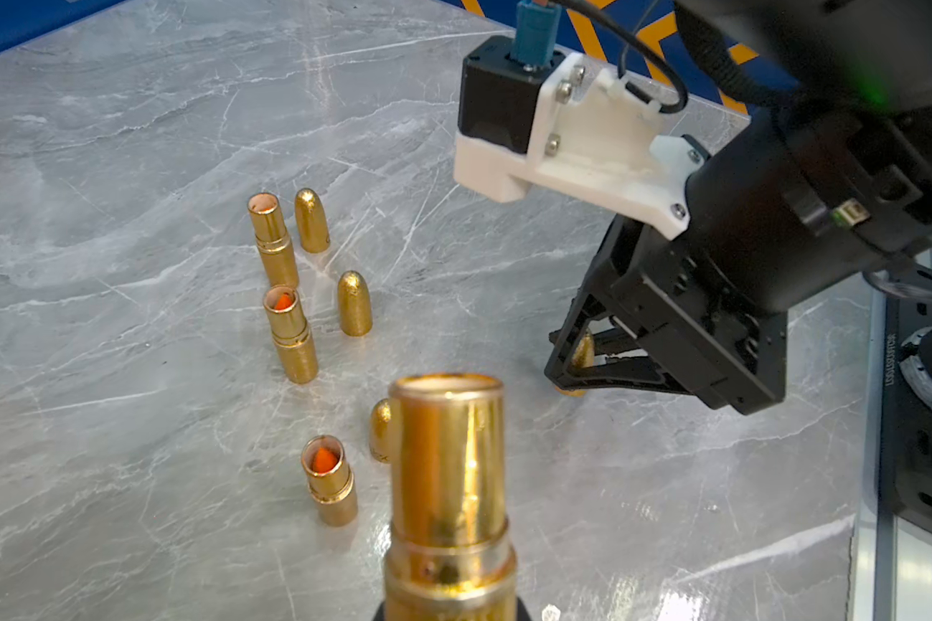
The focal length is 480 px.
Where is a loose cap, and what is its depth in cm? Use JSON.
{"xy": [354, 303], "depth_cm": 27.1}
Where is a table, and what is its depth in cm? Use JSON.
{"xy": [3, 372], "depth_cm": 25.7}
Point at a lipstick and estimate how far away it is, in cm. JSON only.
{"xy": [447, 523], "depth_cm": 6.3}
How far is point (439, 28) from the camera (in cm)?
50.3
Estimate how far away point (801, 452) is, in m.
0.271
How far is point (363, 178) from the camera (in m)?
0.366
